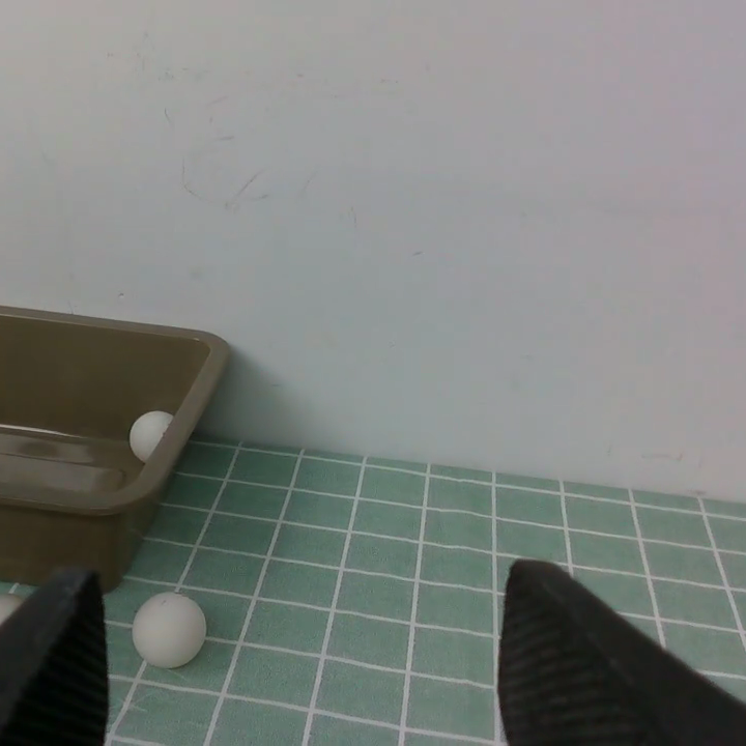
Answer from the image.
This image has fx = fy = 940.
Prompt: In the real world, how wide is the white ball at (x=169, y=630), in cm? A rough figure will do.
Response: about 4 centimeters

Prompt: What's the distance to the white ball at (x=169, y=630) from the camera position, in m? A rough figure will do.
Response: about 0.50 meters

